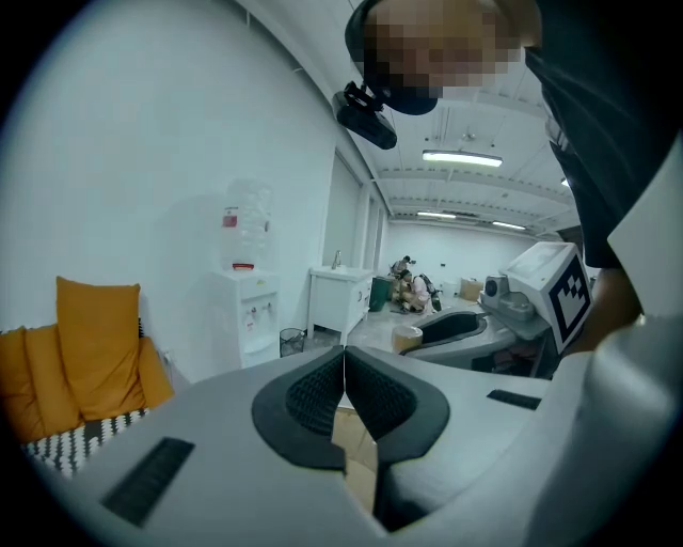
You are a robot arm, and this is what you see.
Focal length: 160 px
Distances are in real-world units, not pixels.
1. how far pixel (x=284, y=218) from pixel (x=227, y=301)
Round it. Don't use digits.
eighty-four centimetres
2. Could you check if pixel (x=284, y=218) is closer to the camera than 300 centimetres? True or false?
true
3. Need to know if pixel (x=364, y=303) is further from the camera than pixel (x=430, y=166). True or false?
false
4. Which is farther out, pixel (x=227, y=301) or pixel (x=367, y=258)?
pixel (x=367, y=258)
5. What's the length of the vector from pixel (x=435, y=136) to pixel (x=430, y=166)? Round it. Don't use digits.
eighty-eight centimetres
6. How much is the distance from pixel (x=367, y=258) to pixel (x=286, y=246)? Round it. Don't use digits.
three hundred nine centimetres
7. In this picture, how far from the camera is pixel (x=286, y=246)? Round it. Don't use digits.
one hundred thirty-six centimetres
